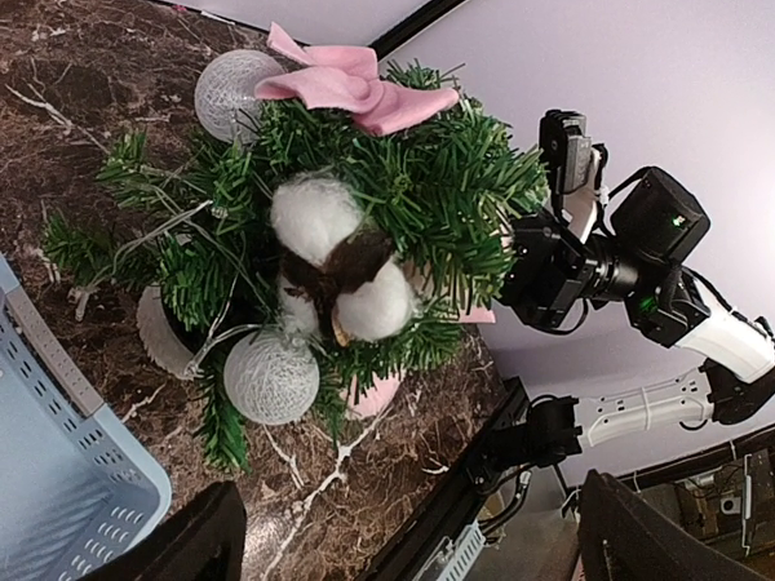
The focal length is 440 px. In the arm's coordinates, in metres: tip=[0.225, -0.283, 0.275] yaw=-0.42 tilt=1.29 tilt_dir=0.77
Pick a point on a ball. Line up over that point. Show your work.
Ball: at (227, 109)
Going straight down, the gripper lands at: (124, 513)
Gap right in the picture ≈ -0.061 m, ignoring height (the point only appears right of the landing spot because of the viewpoint)
Gap up in the picture ≈ 0.160 m
Picture right, in the arm's axes = (cos(yaw), sin(yaw)) = (cos(-0.42), sin(-0.42)) = (0.913, -0.408)
Picture up, in the arm's axes = (-sin(yaw), cos(yaw)) = (0.408, 0.913)
Move = gap right · picture right + gap up · picture up = -0.061 · (0.913, -0.408) + 0.160 · (0.408, 0.913) = (0.010, 0.171) m
New position = tip + move = (0.225, -0.283) + (0.010, 0.171) = (0.235, -0.112) m
Length of the move = √(0.010² + 0.171²) = 0.171 m
Lined up before the move (within 0.02 m)? 0.171 ≥ 0.02, so no
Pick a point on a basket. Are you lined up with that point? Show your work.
Basket: at (84, 493)
Going straight down, the gripper lands at: (124, 513)
Gap right in the picture ≈ -0.018 m
Gap up in the picture ≈ 0.007 m
Picture right, in the arm's axes = (cos(yaw), sin(yaw)) = (cos(-0.42), sin(-0.42)) = (0.913, -0.408)
Picture up, in the arm's axes = (-sin(yaw), cos(yaw)) = (0.408, 0.913)
Move = gap right · picture right + gap up · picture up = -0.018 · (0.913, -0.408) + 0.007 · (0.408, 0.913) = (-0.014, 0.014) m
New position = tip + move = (0.225, -0.283) + (-0.014, 0.014) = (0.211, -0.269) m
Length of the move = √((-0.014)² + 0.014²) = 0.01980 m
Lined up (within 0.02 m)? 0.01980 < 0.02, so yes
